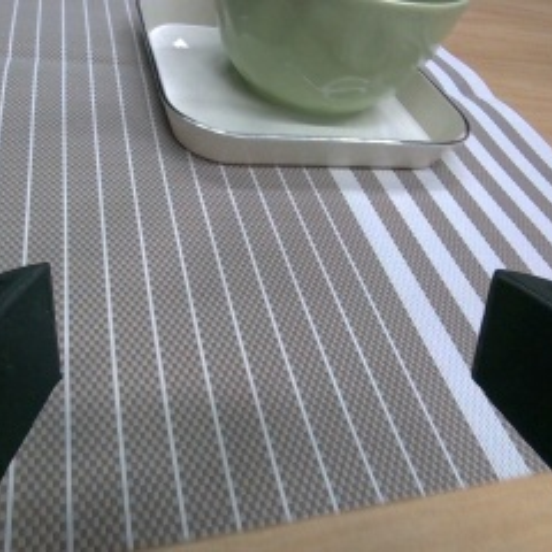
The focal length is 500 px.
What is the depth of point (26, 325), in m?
0.085
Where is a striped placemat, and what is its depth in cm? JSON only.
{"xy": [265, 401], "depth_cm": 14.3}
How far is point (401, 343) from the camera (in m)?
0.166
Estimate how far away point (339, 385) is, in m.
0.151
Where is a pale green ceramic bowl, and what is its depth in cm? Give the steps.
Position in the image: (323, 54)
Endpoints: (228, 57), (431, 57)
Size in the image = 431 - 228 = 203 px
Real size: about 9.2 cm
Depth = focal length * real size / size in the image = 500 * 9.2 / 203 = 22.7 cm
